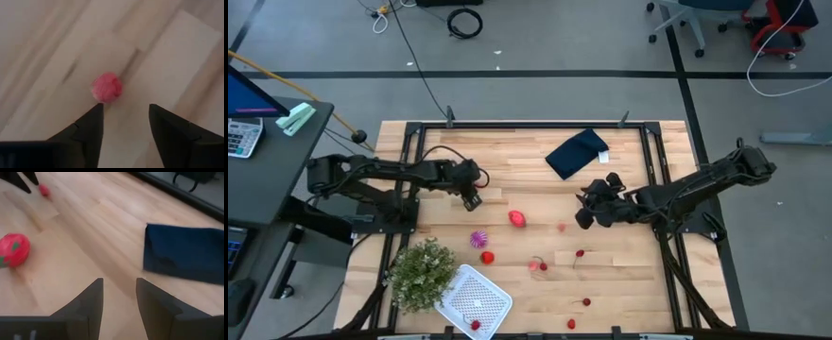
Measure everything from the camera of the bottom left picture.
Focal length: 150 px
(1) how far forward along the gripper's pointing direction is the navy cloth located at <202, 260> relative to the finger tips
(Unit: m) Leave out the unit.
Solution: 0.146
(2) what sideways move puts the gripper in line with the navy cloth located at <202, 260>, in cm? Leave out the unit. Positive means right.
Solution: +15.3
